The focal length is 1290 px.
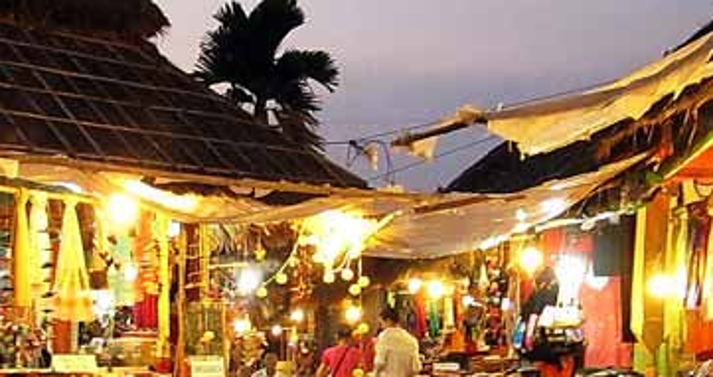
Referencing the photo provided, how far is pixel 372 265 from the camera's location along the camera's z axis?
1841 cm

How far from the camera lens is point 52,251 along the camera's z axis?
34.5ft

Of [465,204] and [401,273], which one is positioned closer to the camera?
[465,204]

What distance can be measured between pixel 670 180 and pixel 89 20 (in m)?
5.48

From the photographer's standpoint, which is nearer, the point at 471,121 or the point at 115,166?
the point at 471,121

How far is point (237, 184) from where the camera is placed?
11127 mm

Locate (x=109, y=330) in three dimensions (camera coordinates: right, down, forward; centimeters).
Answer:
(-263, 151, 1351)

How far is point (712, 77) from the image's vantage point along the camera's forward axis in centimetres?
825

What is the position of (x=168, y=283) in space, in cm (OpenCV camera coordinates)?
(-169, 85, 1150)

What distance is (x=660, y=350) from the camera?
10751 millimetres

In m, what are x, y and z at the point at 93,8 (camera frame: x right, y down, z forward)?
(-2.42, -1.66, 11.88)

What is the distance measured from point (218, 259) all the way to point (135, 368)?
20.0ft

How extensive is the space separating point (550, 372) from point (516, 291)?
6.00 feet

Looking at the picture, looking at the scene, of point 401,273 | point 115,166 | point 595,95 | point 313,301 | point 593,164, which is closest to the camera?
point 595,95

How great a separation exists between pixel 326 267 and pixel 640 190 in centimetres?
349

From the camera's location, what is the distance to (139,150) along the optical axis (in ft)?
34.6

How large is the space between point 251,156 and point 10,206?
2.18m

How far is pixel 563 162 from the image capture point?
14.7 metres

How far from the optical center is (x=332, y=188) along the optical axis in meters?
11.3

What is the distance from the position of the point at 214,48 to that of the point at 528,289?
11114 mm

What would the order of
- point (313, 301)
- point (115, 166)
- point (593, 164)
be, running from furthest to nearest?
point (313, 301) → point (593, 164) → point (115, 166)

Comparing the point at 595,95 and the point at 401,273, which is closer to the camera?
the point at 595,95

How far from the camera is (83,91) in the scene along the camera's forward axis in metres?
11.0
